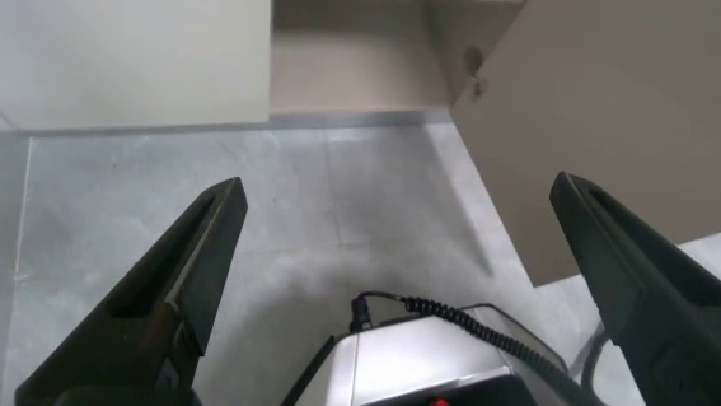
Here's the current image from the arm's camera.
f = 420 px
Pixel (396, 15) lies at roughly 871 mm from the camera.
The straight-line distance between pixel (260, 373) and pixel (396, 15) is 758 mm.
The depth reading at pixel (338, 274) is 819 mm.
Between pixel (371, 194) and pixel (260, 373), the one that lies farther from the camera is pixel (371, 194).
